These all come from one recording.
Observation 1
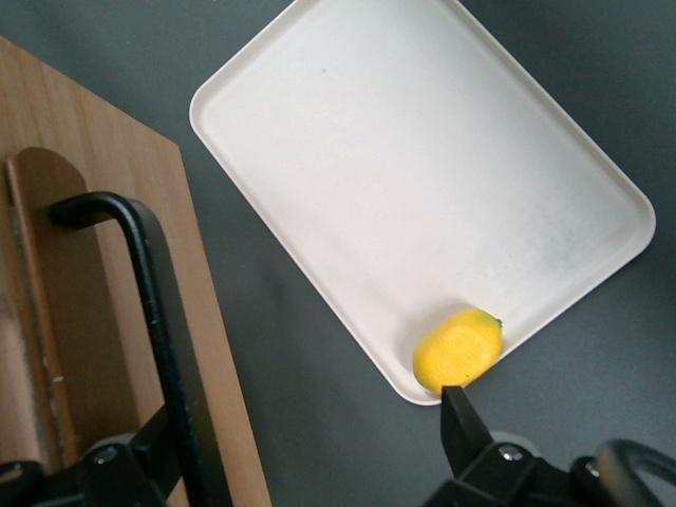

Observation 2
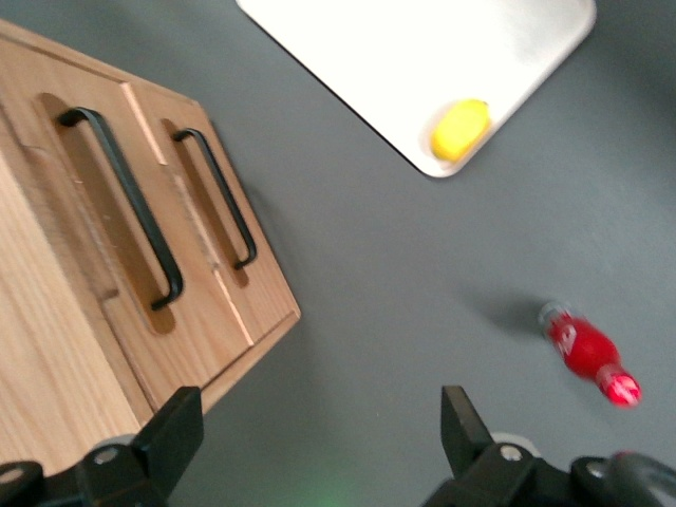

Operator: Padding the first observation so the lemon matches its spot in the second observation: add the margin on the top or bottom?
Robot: bottom
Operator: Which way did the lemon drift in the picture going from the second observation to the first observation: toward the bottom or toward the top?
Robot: toward the bottom
